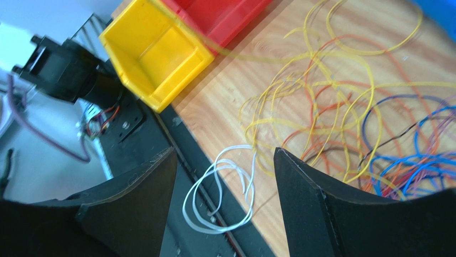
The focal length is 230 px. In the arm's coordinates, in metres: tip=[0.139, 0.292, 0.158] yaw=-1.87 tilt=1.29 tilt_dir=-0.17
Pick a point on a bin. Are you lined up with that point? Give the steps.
Bin: at (160, 56)
Going straight down, the gripper lands at: (276, 182)
Offset right in the picture ≈ -0.196 m
Offset up in the picture ≈ 0.245 m
Picture right, in the arm's axes = (cos(yaw), sin(yaw)) = (cos(-1.87), sin(-1.87)) = (-0.295, -0.956)
Picture up, in the arm's axes = (-sin(yaw), cos(yaw)) = (0.956, -0.295)
Move = offset right × picture right + offset up × picture up = -0.196 × (-0.295, -0.956) + 0.245 × (0.956, -0.295) = (0.292, 0.115) m
Target = tip + move = (0.139, 0.292) + (0.292, 0.115) = (0.431, 0.407) m
Length of the move = √(0.292² + 0.115²) = 0.314 m
Lined up (within 0.02 m)? 0.314 ≥ 0.02, so no
